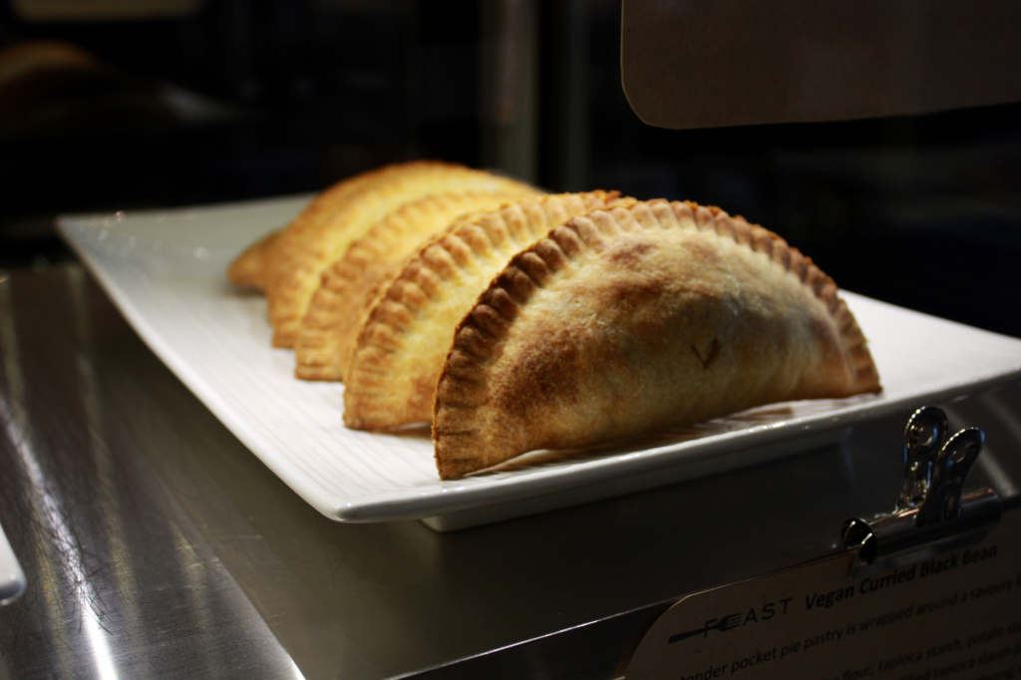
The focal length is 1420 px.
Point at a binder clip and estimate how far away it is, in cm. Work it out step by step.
Location: (926, 501)
Endpoints: (856, 578), (975, 429)
Span in pixels = √((975 − 856)² + (578 − 429)²) = 191 px
True span ≈ 5.6 cm
Depth = focal length × true span ÷ span in pixels = 1420 × 5.6 ÷ 191 = 41.6 cm
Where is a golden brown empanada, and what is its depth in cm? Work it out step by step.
Location: (641, 336)
Endpoints: (439, 382), (838, 296)
Span in pixels = √((838 − 439)² + (382 − 296)²) = 408 px
True span ≈ 12.6 cm
Depth = focal length × true span ÷ span in pixels = 1420 × 12.6 ÷ 408 = 43.9 cm
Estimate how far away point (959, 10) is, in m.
0.40
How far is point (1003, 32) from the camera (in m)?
0.41
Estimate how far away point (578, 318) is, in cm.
42.9
